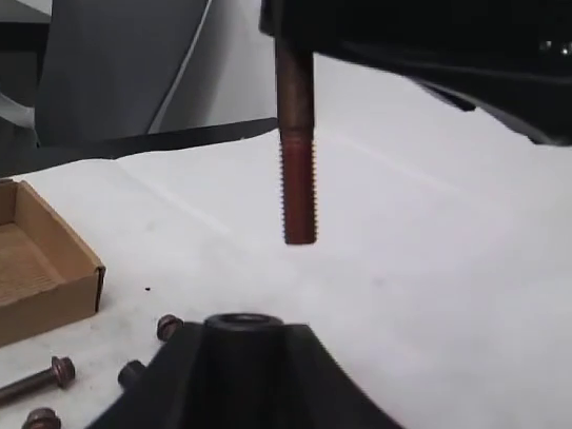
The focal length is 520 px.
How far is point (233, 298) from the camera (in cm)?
42.8
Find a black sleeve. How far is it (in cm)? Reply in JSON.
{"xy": [240, 411], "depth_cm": 10.3}
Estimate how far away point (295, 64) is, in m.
0.12
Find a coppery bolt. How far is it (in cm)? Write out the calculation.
Pixel: (297, 150)
Edges: (293, 48), (300, 244)
Size in pixels = sqrt((300 - 293)**2 + (244 - 48)**2) = 196 px
Actual size ~ 4.8 cm
Distance = focal length * actual size / size in pixels = 520 * 4.8 / 196 = 12.7 cm
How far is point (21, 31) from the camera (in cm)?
128.9
